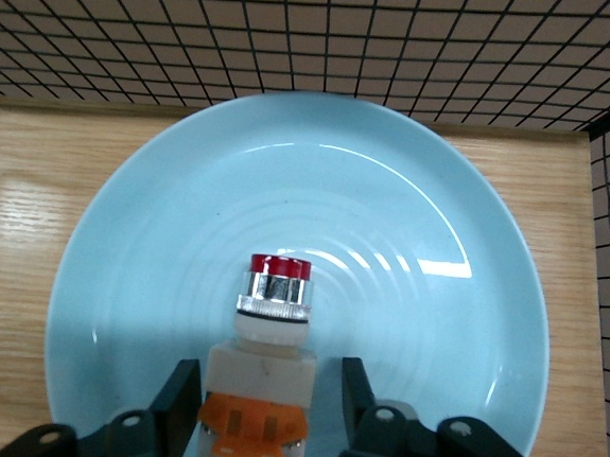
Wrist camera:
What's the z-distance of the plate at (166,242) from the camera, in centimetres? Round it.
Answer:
Approx. 17 cm.
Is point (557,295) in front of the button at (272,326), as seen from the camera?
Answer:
No.
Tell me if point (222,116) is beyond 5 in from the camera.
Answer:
Yes.
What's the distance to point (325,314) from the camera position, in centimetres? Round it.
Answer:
Approx. 17 cm.
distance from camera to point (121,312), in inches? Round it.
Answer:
Approx. 6 in.
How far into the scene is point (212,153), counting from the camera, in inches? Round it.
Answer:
Approx. 7 in.
